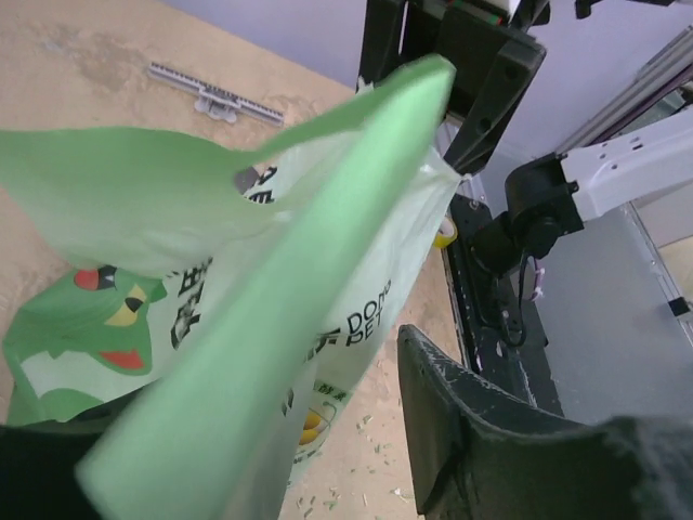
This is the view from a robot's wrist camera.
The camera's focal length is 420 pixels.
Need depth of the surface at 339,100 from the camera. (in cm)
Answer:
I'd say 59.3 centimetres.
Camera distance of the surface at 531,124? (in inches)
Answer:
The depth is 29.2 inches.
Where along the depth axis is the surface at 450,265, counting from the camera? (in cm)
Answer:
Around 52.8 centimetres.
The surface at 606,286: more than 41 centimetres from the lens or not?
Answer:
Yes.
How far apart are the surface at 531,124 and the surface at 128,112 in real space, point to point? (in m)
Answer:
The distance is about 0.639 metres.
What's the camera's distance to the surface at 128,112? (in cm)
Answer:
The camera is 40.2 centimetres from the surface at 128,112.
